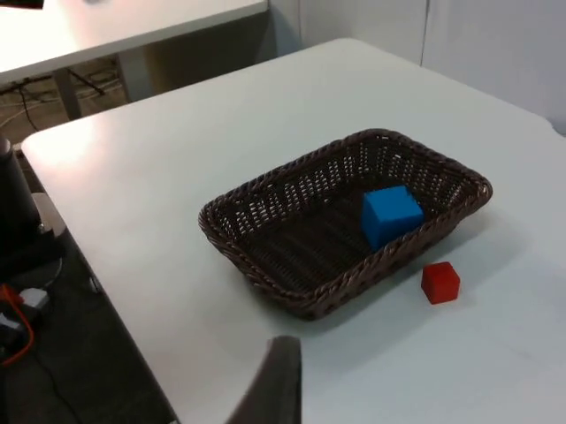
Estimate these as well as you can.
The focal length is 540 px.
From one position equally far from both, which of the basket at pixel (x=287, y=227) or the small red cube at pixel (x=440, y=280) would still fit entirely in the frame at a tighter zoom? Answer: The small red cube.
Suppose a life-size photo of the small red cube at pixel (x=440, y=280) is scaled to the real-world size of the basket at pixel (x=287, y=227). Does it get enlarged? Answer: Yes.
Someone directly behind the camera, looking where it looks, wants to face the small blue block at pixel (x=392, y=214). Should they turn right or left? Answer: Right.
